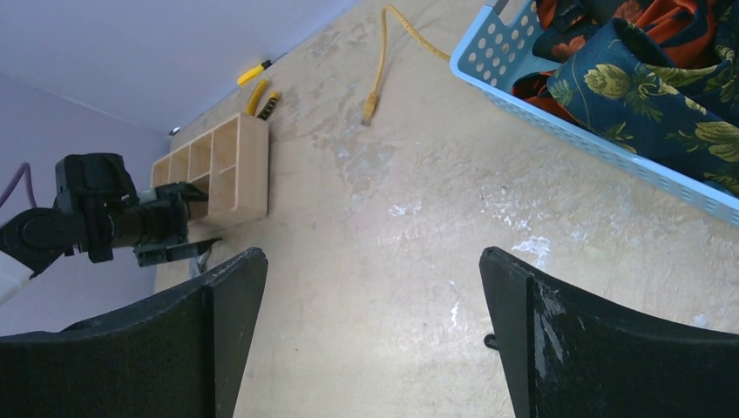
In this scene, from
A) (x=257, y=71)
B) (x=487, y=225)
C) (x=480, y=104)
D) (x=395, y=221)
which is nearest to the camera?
(x=487, y=225)

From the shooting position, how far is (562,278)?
32.4 centimetres

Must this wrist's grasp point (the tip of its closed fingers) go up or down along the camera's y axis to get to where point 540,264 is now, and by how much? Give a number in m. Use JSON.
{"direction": "down", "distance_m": 0.029}

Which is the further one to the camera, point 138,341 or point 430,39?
point 430,39

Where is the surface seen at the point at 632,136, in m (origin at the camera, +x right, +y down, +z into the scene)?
(0.152, -0.047, 0.223)

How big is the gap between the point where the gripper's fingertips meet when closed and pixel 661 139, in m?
0.188

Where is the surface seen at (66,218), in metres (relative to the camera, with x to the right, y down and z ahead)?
(-0.351, 0.003, 0.423)

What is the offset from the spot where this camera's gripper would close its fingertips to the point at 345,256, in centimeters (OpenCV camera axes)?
(-3.8, 3.7, 33.0)

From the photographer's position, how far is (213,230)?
655mm

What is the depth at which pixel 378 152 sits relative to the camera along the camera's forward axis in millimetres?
482

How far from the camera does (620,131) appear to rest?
0.741 feet

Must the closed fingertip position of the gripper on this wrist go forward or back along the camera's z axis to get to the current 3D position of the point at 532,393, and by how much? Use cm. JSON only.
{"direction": "back", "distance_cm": 4.7}

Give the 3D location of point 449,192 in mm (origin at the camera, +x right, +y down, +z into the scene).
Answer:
(78, -25, 409)

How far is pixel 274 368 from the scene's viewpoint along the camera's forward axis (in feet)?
1.690

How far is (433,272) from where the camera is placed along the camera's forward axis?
0.401 meters

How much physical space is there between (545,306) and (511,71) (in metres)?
0.344

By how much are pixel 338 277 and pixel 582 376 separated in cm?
41.4

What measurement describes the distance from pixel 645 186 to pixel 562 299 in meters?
0.275

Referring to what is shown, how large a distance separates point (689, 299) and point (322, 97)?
495mm

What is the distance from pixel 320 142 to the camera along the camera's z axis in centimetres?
55.7

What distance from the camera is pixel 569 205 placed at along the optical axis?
33.2 cm

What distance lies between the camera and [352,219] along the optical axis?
48.5 centimetres

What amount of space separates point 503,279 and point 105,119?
38.64 inches

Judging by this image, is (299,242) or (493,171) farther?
(299,242)

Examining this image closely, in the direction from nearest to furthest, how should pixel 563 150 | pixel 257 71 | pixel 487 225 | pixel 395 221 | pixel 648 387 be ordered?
pixel 648 387 → pixel 563 150 → pixel 487 225 → pixel 395 221 → pixel 257 71

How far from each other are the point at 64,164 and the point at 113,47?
34.1 centimetres

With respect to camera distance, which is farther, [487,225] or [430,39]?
[430,39]
